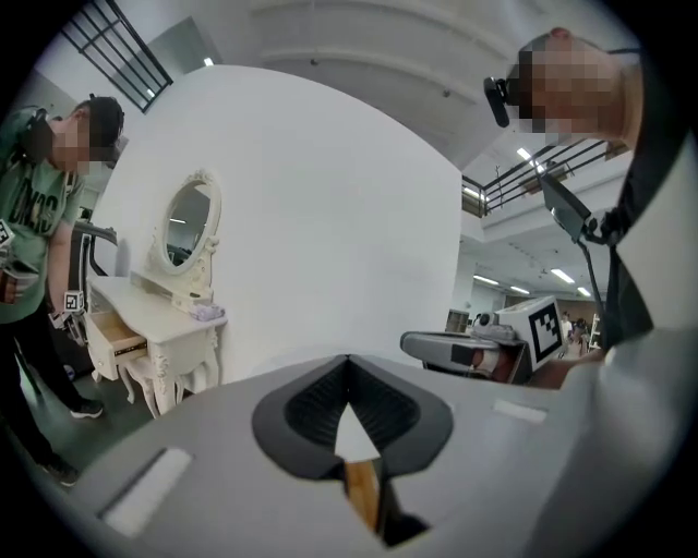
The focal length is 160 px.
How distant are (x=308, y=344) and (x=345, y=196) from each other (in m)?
0.812

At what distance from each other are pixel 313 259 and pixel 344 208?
0.318 m

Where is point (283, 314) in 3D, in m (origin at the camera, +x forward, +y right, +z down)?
(0.801, -0.329, 0.184)

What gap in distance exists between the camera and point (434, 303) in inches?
33.97

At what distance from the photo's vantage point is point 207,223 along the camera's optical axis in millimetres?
738

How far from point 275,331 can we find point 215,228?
68.0cm

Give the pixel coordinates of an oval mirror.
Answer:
[188,223]

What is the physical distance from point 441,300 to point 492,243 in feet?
9.346

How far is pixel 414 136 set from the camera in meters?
0.889

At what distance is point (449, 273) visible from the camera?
87.6cm

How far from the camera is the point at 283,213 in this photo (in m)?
0.814

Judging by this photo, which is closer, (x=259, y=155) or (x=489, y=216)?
(x=259, y=155)

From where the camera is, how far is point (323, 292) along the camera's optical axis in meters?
0.818

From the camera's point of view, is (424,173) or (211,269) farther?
(424,173)

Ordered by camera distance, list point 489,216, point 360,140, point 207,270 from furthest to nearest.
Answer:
point 489,216 > point 360,140 > point 207,270

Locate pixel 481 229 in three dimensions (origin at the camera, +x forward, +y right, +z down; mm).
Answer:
(2536, 2522, -927)

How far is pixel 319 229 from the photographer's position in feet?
2.705

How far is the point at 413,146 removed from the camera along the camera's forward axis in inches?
34.73
